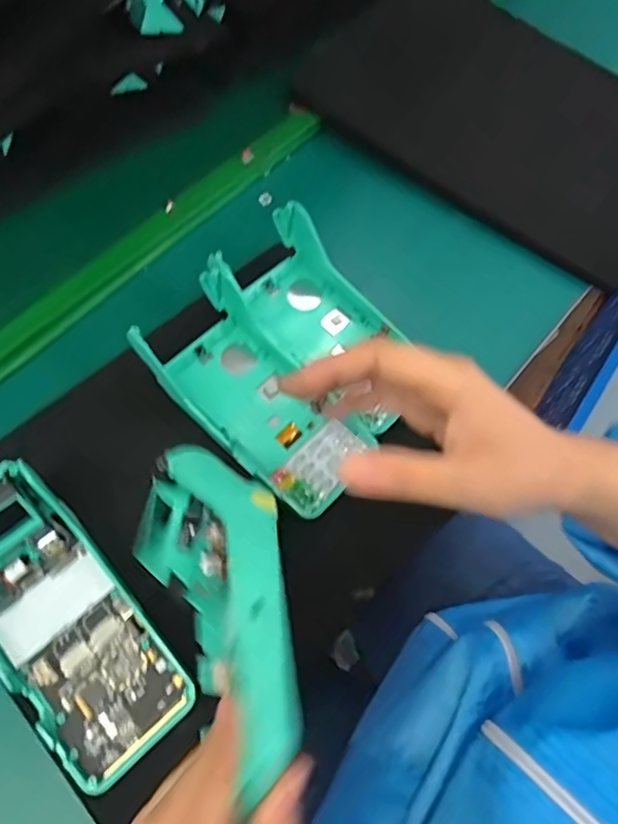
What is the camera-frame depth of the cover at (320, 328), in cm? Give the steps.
Edges: (289, 201), (379, 436)
True span across the view: about 17.8 cm
Apparent span = sqrt((379 - 289)^2 + (436 - 201)^2) = 252 px
Focal length: about 570 px
Distance = focal length * true span / apparent span = 570 * 17.8 / 252 = 40.3 cm
